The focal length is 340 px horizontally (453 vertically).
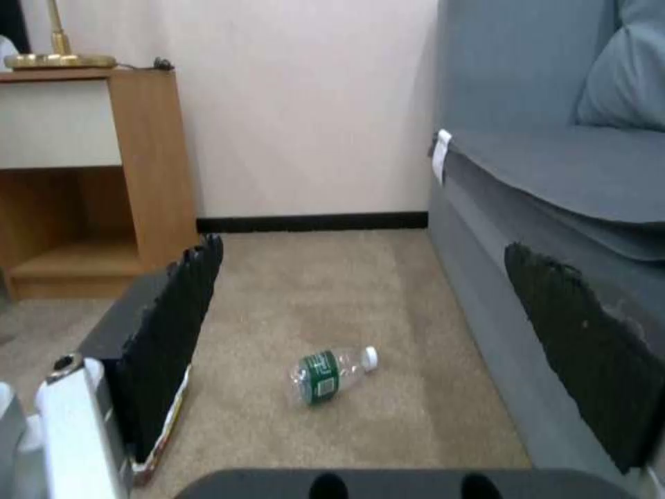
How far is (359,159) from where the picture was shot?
3.942 ft

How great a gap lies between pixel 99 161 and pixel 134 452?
931mm

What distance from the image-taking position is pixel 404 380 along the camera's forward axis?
2.172 feet

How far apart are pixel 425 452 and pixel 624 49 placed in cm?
86.6

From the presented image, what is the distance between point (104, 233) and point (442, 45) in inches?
46.11

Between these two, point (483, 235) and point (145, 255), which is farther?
point (145, 255)

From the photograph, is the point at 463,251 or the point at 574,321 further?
the point at 463,251

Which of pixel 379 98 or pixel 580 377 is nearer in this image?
pixel 580 377

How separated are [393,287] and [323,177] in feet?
1.46

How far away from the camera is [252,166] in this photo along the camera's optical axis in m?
1.22

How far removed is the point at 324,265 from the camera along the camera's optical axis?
1.05 meters

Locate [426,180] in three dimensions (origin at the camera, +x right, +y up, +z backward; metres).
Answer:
(0.337, 0.184, -1.212)

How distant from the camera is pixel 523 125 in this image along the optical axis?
953 mm

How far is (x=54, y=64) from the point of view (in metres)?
0.80

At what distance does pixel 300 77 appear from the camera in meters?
1.14

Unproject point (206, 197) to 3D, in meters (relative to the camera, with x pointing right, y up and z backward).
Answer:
(-0.471, 0.142, -1.254)

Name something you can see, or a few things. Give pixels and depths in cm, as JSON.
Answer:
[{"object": "bottle", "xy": [331, 374], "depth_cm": 60.2}]

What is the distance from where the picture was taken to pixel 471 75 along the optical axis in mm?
953
